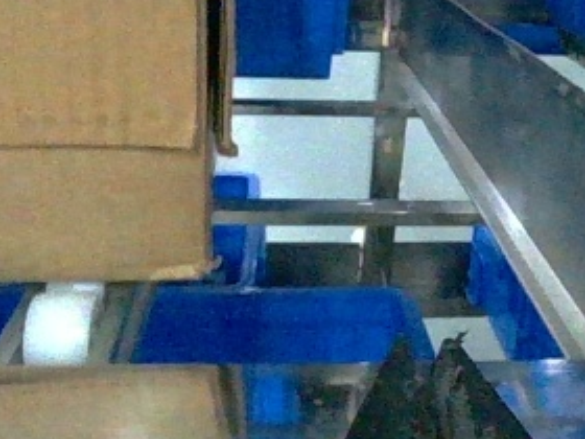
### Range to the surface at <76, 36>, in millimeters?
258

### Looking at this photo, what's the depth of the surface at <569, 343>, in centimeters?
37.4

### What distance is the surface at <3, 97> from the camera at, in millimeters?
264

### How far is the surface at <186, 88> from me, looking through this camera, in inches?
10.5

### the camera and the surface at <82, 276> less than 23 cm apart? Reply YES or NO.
NO

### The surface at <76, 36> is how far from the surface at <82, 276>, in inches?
3.4

